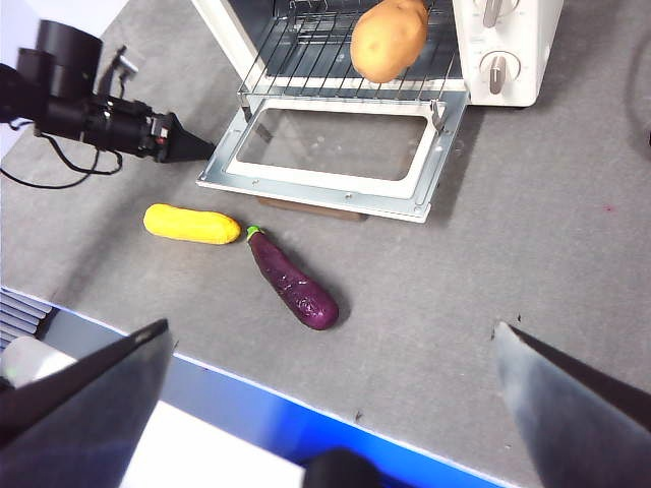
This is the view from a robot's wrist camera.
Question: How far to the left or right of where the gripper is pointing is the potato at (390,35) (cm)?
Answer: 5.3 centimetres right

Question: As seen by the hand camera, should the hand move up or down to line up on the potato at (390,35)?
Answer: up

Question: If the end effector travels 10 centimetres straight along where it's pointed, does it stop short of the potato at (390,35)? Yes or no?
Answer: yes

